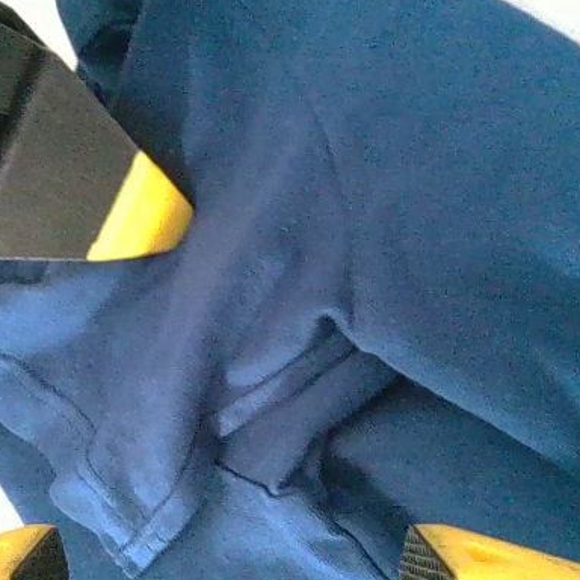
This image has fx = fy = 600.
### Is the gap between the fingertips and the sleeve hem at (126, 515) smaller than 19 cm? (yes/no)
yes

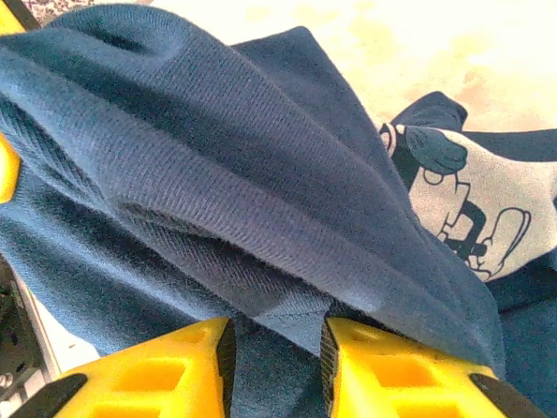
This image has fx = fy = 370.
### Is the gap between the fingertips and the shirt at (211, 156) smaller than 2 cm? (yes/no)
no

